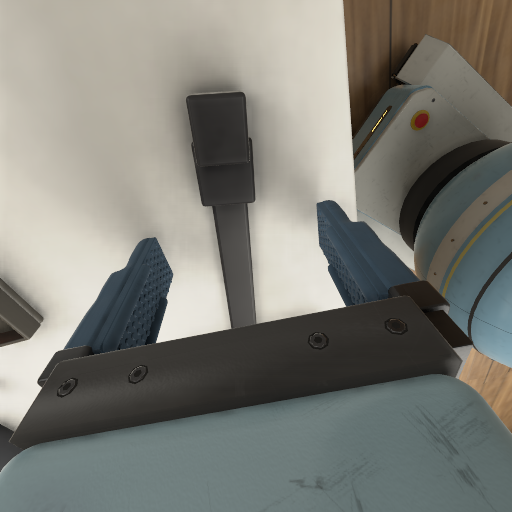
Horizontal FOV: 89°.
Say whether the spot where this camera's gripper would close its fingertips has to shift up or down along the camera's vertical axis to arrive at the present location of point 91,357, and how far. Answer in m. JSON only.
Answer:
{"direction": "down", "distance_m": 0.036}

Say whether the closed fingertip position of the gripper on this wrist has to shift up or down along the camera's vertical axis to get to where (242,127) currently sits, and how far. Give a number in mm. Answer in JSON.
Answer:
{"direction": "up", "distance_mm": 49}

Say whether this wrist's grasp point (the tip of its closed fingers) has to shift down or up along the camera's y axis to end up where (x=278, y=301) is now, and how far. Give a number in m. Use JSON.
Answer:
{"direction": "down", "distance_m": 0.045}

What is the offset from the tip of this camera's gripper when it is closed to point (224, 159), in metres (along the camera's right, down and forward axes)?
(-0.006, -0.037, -0.027)

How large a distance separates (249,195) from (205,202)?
0.024m

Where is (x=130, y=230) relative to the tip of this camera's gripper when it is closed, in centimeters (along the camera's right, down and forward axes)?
(-6.9, -0.7, 0.9)

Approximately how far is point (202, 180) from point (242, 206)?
2.8cm

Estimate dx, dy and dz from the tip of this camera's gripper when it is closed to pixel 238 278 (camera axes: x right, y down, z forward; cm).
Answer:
(-0.3, 2.5, 3.0)

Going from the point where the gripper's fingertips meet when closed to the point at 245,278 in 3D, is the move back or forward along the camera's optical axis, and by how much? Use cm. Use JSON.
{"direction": "forward", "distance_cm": 3.0}

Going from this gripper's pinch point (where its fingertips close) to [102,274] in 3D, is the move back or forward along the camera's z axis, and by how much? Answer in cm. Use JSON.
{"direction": "forward", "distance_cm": 2.5}

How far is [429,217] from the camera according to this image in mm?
625

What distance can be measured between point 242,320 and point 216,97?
152 millimetres

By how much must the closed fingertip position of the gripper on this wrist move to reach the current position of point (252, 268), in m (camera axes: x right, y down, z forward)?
(0.007, 0.018, 0.029)

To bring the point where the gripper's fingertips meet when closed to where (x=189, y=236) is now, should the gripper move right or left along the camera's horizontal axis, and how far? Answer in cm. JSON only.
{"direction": "left", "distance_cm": 3.3}

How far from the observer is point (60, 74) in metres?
0.117

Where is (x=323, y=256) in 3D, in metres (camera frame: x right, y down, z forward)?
(0.048, 0.000, 0.184)

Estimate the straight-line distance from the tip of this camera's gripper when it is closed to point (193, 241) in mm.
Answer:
36

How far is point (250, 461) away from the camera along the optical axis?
43 millimetres

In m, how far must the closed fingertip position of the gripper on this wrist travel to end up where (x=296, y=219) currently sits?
0.040

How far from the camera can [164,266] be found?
151 mm
